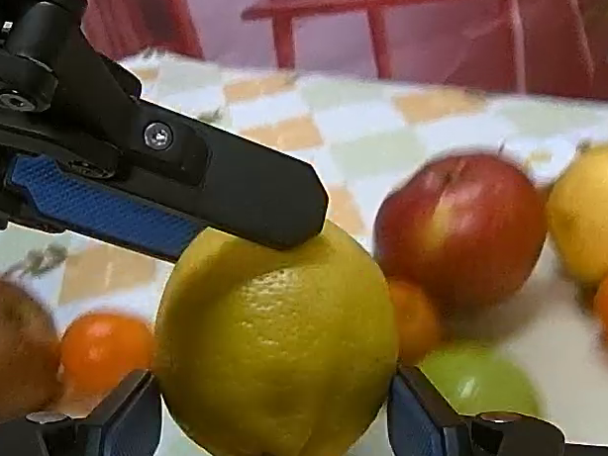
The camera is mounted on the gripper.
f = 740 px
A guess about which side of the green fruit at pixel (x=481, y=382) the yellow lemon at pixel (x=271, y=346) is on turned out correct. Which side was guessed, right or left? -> Left.
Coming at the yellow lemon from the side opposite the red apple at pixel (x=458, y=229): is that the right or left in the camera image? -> Left.
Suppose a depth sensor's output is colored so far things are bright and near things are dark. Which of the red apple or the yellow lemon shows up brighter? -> The red apple.
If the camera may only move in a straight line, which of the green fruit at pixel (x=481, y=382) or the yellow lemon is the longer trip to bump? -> The green fruit.
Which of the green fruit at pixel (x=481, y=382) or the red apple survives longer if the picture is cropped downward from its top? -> The green fruit.
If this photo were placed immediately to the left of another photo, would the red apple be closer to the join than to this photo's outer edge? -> Yes.
